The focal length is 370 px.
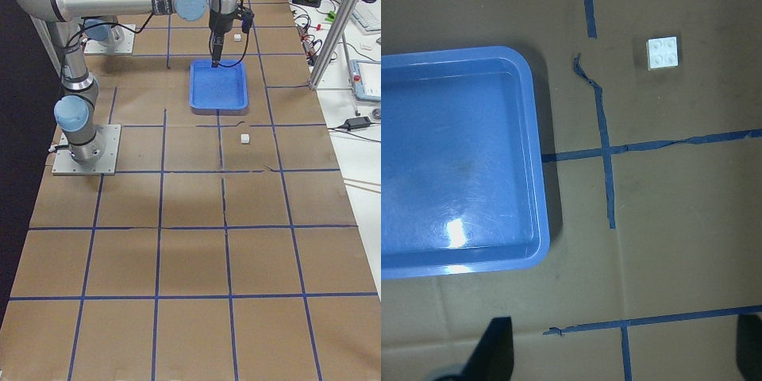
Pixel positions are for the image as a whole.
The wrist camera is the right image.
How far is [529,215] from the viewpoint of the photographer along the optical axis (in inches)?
18.96

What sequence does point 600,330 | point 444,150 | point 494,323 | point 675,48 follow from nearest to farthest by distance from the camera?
point 494,323 → point 675,48 → point 444,150 → point 600,330

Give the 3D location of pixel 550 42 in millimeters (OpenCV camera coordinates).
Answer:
(-25, -175, 440)

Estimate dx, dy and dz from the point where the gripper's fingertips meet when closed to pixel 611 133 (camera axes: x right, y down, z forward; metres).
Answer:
(0.028, -0.128, 0.298)

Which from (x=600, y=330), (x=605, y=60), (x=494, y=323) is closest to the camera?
(x=494, y=323)

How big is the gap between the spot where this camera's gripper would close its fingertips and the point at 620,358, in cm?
40.6

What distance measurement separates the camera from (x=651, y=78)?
0.44 m

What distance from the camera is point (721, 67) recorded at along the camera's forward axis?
0.43m

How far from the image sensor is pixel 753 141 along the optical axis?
448 millimetres

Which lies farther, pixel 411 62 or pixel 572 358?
pixel 572 358

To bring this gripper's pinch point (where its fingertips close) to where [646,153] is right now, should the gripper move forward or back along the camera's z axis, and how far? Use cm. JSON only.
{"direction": "forward", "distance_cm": 30.0}

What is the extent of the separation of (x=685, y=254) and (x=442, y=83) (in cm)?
37.5

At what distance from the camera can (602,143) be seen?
18.11 inches

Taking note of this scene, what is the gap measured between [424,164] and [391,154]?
0.137 feet

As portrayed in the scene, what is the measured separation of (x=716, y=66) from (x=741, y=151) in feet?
0.36

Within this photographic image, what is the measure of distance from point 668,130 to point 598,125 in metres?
0.09

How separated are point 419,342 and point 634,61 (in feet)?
1.57

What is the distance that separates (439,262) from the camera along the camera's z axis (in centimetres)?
48.1

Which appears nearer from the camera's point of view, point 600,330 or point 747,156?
point 747,156

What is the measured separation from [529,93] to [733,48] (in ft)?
0.81

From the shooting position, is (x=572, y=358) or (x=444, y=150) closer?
(x=444, y=150)

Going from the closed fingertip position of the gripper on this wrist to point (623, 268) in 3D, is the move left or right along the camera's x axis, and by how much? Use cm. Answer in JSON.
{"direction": "right", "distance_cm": 4.8}

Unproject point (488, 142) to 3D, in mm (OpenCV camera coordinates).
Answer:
(-103, -60, 467)

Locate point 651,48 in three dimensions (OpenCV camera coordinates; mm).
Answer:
(91, -161, 413)

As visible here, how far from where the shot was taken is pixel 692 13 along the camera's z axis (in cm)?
42.4

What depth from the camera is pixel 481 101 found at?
1.503 ft

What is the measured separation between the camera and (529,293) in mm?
507
